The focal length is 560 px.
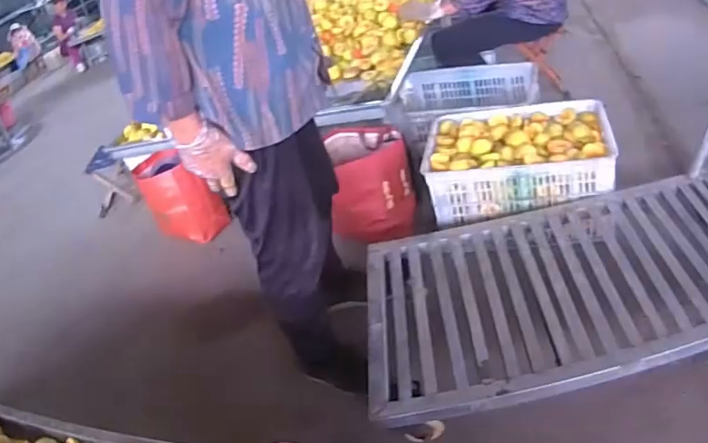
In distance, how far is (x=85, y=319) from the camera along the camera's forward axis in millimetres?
1894

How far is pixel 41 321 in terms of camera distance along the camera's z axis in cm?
194.3

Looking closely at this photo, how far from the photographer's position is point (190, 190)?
204.7 cm

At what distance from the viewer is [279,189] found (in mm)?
1007

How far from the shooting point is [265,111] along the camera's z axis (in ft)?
2.973

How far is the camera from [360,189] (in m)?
1.763

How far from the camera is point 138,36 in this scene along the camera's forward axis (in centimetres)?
71.7

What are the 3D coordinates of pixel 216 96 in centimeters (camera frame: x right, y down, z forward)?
(-21.8, -19.3, 84.0)

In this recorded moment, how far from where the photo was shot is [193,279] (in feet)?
6.439

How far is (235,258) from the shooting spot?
2004mm

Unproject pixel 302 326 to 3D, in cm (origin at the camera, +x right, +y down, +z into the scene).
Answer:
(-11.6, 23.1, 121.5)
